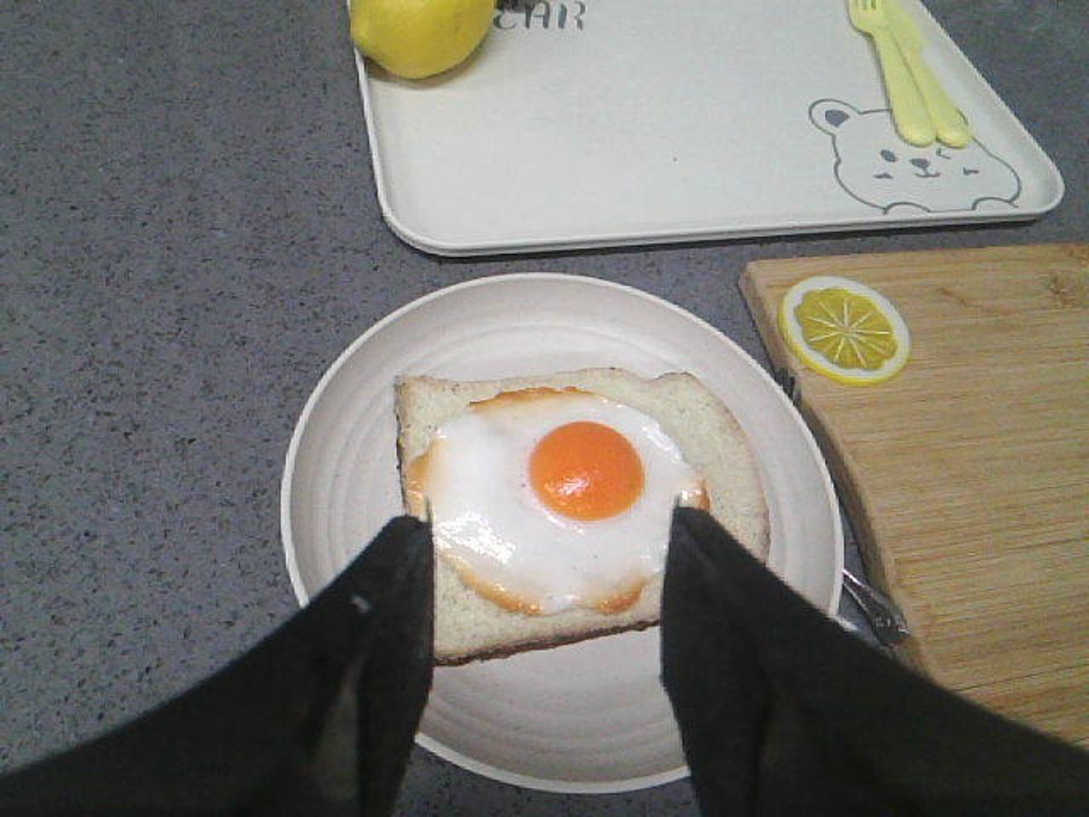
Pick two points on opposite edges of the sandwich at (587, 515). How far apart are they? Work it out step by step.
Physical size: about 10.2 cm
Opposite edges: (559, 373), (610, 631)
Size in the image = sqrt((610 - 559)^2 + (631 - 373)^2) = 263 px
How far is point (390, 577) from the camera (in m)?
0.10
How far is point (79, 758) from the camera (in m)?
0.06
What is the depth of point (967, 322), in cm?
38.6
